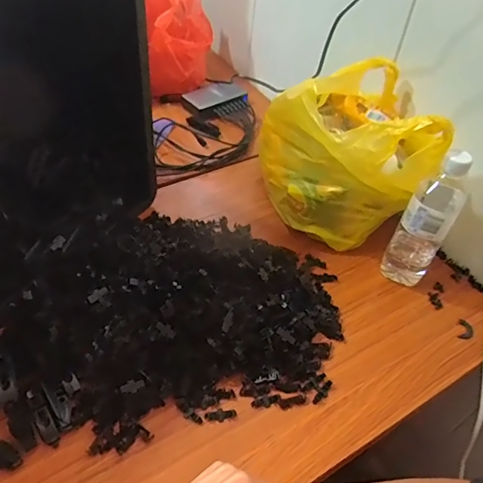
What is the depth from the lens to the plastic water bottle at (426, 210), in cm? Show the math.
Opposite edges: (466, 151), (392, 281)
Physical size parallel to the image plane: about 19.6 cm
Size in pixels = sqrt((466 - 392)^2 + (281 - 151)^2) = 150 px
Focal length: about 450 px
Depth = focal length * physical size / size in pixels = 450 * 19.6 / 150 = 58.8 cm
